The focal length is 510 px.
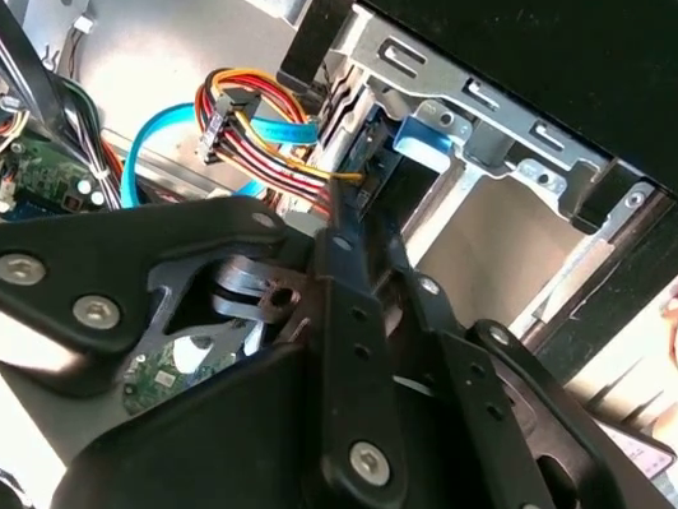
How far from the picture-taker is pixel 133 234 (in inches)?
3.43

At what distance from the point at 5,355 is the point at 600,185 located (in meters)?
0.146

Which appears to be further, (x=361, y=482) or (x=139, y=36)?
(x=139, y=36)

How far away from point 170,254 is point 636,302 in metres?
0.138

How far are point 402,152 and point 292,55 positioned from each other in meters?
0.042

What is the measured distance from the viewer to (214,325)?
111 millimetres

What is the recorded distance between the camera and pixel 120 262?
0.080 m

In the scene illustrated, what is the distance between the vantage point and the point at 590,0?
116mm

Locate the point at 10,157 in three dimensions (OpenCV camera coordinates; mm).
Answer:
(-193, -57, 285)

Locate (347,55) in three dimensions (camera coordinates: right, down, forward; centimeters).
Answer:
(0.2, -4.9, 12.4)

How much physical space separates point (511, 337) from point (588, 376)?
329 millimetres

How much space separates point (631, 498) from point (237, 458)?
0.067m

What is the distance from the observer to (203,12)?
0.891 ft

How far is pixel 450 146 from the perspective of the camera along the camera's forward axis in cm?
14.7

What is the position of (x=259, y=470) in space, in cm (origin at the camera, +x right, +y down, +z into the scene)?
(-1.0, 2.8, 6.5)

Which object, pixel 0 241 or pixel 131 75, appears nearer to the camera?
pixel 0 241

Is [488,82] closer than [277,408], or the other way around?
[277,408]

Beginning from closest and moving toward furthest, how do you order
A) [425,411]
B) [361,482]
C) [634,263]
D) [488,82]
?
[361,482], [425,411], [488,82], [634,263]

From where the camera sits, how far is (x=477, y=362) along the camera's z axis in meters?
0.097

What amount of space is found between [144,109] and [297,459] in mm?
276

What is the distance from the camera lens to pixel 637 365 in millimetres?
397

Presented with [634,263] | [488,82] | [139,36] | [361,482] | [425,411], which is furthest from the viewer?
[139,36]

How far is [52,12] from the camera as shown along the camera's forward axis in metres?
0.212
